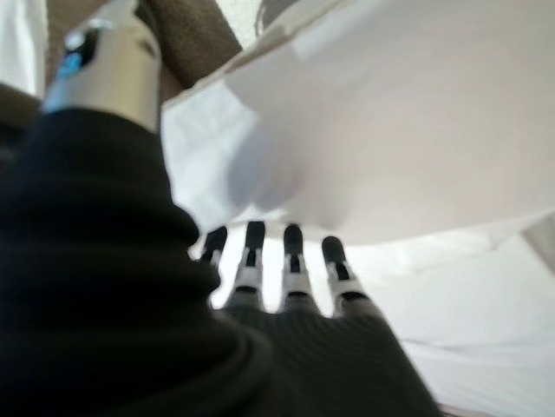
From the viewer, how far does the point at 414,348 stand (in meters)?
0.495

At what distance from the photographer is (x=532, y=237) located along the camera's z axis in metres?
0.305

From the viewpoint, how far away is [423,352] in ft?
1.590

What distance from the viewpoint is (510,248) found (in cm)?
30.8

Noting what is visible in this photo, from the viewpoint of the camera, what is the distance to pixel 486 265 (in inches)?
12.93
